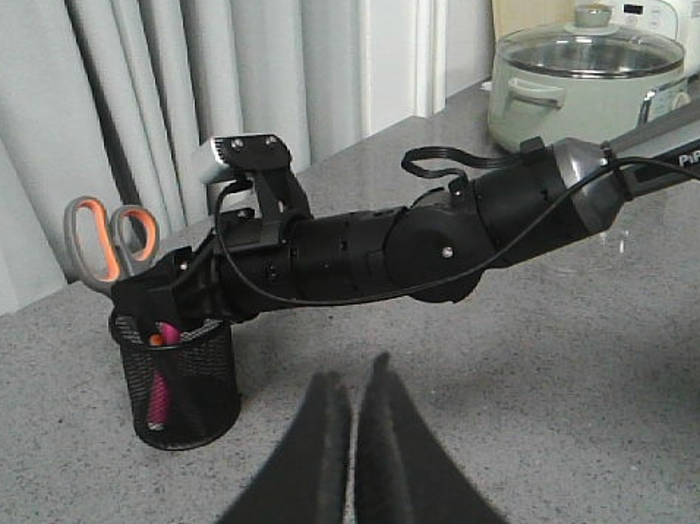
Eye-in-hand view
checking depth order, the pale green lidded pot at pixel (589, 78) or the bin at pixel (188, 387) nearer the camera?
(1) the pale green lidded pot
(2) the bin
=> (2) the bin
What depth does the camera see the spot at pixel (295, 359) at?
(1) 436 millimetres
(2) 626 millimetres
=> (2) 626 millimetres
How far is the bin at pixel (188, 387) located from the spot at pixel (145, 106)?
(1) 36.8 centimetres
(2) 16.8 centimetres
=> (1) 36.8 centimetres
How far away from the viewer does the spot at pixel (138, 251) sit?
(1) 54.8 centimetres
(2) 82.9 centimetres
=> (1) 54.8 centimetres
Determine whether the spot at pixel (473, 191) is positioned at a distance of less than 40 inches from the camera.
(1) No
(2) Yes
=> (2) Yes
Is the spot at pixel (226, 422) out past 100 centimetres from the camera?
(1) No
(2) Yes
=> (1) No
